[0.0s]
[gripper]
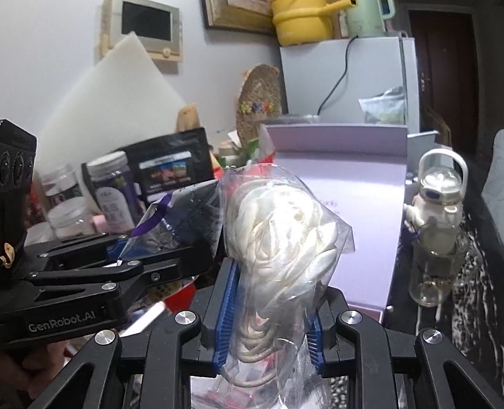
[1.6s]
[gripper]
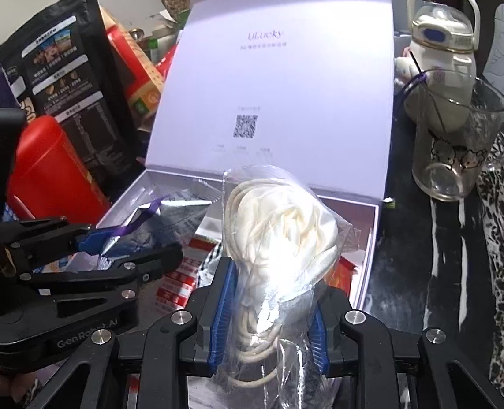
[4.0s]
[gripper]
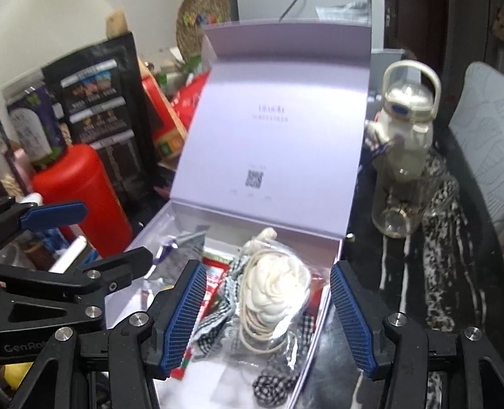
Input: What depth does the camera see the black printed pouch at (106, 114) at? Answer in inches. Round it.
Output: The black printed pouch at (106, 114) sits about 13 in away.
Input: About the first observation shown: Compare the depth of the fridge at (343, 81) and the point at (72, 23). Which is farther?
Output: The fridge at (343, 81) is further.
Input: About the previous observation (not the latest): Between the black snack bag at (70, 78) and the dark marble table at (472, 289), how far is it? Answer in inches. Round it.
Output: It's about 18 in.
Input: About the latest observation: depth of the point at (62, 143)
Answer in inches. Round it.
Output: It's 11 in away.
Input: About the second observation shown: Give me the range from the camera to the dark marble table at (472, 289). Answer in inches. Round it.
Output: It's roughly 6 in from the lens.
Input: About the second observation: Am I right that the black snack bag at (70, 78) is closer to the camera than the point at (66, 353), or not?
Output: no
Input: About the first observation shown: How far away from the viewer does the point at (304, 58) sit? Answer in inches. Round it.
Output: The point at (304, 58) sits about 35 in away.
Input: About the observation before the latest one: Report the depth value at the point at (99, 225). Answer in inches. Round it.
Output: The depth is 9 in.
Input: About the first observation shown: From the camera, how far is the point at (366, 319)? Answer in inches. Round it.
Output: Close to 3 in.
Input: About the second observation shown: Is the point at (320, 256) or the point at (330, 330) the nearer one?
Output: The point at (330, 330) sits closer.
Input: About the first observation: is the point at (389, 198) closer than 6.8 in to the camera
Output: no
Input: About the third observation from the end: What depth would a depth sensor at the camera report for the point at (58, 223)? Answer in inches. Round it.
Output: I'd estimate 11 in.
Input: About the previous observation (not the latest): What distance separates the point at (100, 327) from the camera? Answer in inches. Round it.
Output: 4 in from the camera.
